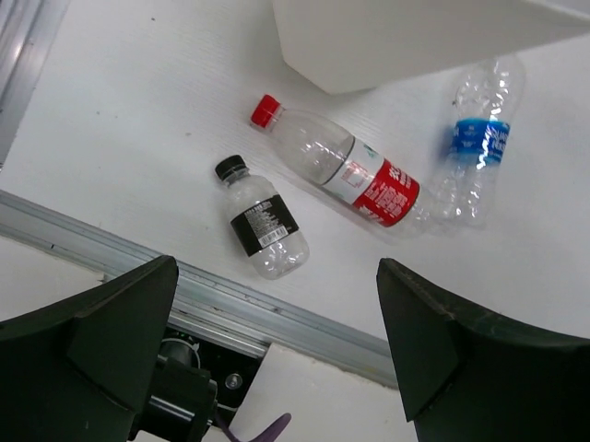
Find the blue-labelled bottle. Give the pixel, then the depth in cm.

477,147, 39.8 cm

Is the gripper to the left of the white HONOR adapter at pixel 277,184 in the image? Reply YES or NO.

The camera can't see the white HONOR adapter from here.

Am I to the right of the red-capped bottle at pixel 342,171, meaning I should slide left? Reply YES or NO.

NO

